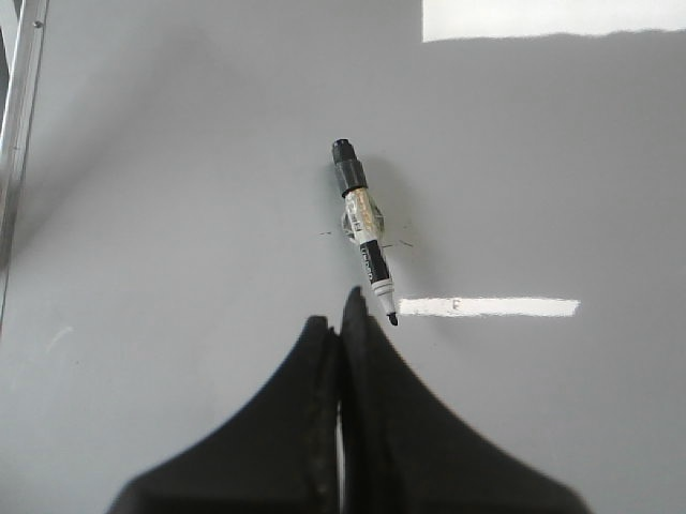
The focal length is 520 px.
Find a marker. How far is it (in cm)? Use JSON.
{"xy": [360, 213], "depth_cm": 36.1}
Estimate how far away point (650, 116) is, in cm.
39.6
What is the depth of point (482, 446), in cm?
7.1
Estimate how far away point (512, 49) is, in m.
0.41
